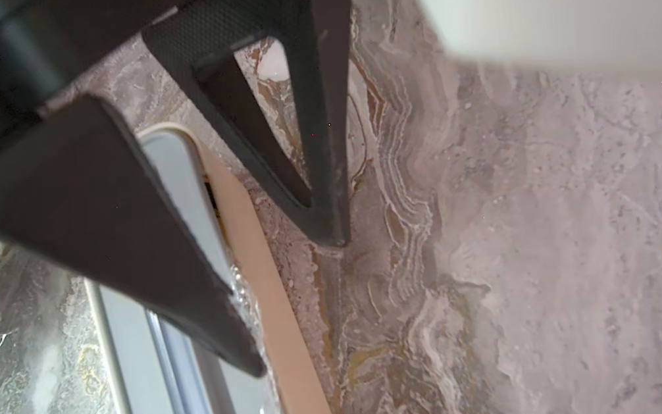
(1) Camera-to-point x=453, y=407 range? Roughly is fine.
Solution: 17 cm
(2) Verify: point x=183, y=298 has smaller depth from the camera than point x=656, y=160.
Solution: yes
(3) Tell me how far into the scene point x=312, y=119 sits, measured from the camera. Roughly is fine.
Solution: 11 cm
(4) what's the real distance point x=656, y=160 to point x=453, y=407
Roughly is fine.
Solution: 12 cm
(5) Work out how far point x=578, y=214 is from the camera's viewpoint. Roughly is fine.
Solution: 18 cm
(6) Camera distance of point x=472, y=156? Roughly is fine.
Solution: 19 cm
